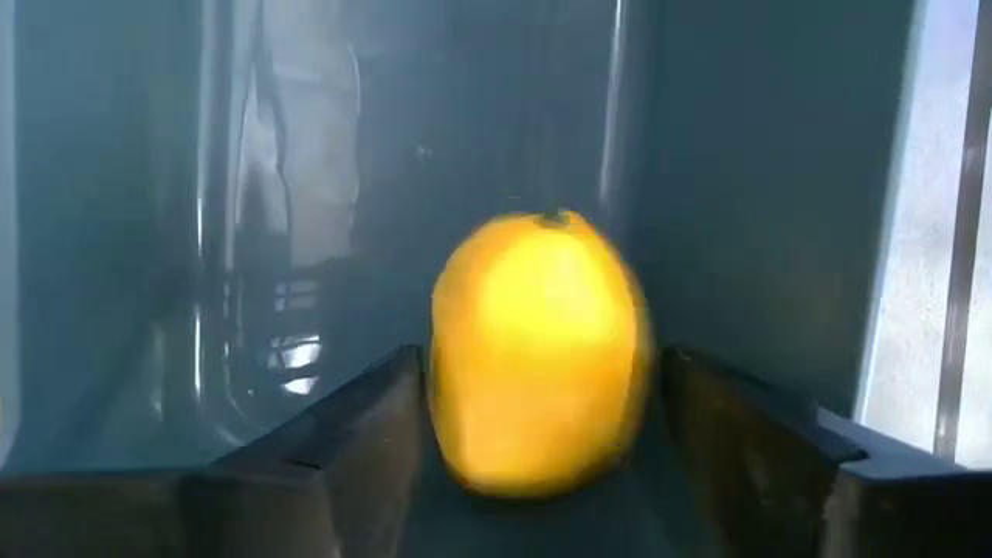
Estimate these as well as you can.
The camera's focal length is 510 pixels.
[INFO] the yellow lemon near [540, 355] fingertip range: 0.012 m
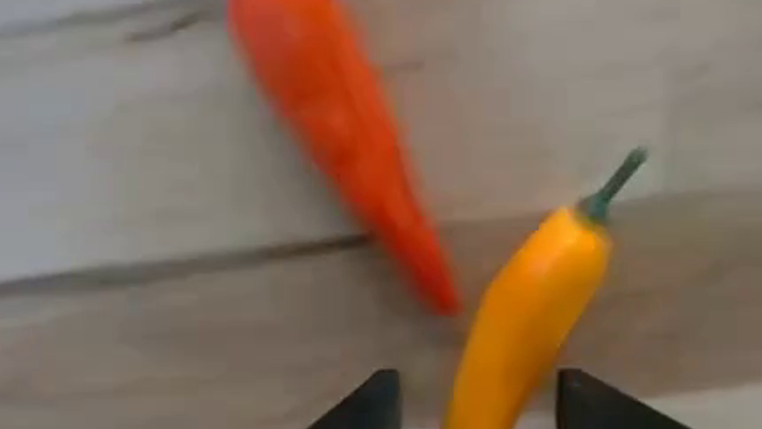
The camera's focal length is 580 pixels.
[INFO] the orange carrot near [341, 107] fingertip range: 0.059 m
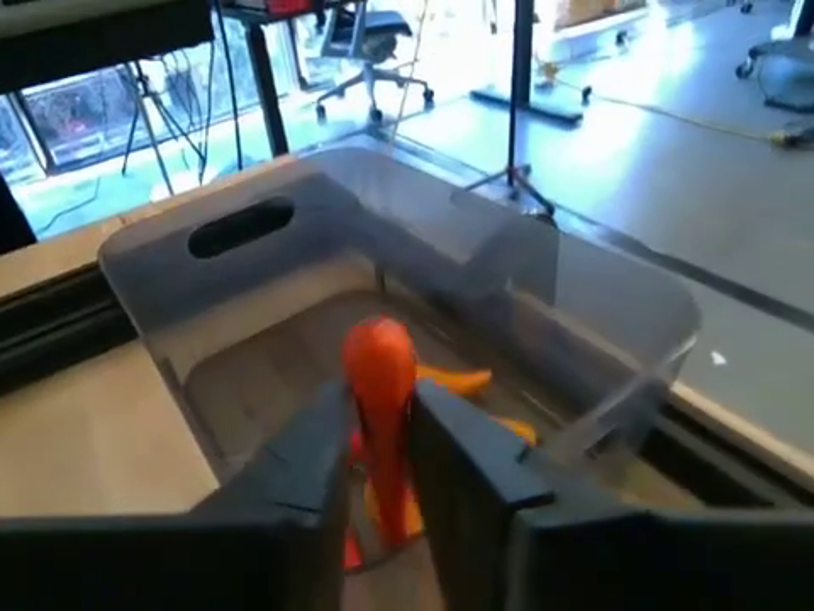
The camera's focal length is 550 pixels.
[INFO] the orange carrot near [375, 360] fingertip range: 0.012 m
